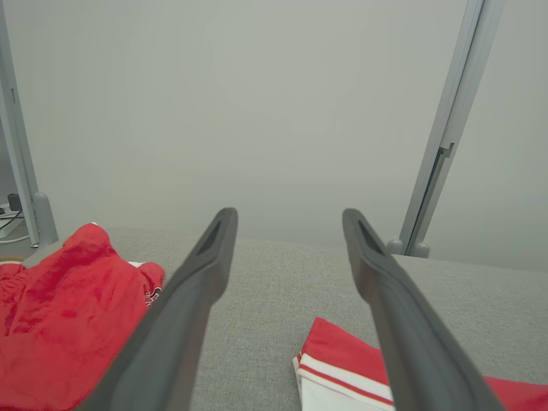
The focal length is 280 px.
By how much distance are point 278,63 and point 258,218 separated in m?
0.383

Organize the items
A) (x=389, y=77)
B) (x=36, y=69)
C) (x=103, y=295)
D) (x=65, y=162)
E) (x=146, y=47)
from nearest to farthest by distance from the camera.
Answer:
(x=103, y=295) < (x=389, y=77) < (x=146, y=47) < (x=36, y=69) < (x=65, y=162)

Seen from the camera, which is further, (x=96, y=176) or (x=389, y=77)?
(x=96, y=176)

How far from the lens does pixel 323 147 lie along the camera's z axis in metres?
0.649

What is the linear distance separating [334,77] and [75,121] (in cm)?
64.1

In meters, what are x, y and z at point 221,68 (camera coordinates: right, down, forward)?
(-0.115, -0.300, 0.612)

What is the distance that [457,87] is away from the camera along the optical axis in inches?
21.84

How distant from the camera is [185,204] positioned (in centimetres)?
77.0

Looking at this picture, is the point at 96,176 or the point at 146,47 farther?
the point at 96,176

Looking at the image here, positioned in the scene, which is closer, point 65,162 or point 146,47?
point 146,47

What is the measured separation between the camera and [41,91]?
0.697 meters

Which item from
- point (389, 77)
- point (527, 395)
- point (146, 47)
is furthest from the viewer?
point (146, 47)

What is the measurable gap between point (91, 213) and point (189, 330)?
91.1 centimetres

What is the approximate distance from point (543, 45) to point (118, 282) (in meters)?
0.839

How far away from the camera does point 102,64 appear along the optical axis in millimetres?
648

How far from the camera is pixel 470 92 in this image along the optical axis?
55.1cm

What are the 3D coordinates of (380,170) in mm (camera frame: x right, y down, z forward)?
(257, -83, 651)

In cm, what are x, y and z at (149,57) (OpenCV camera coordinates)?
(-27.4, -32.9, 62.5)

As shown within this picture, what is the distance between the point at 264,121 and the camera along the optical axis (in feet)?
2.118

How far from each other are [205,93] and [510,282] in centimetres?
67.5

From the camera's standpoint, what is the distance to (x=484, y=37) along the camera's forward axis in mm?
506

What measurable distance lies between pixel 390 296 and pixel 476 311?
334mm

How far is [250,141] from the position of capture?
67.1cm
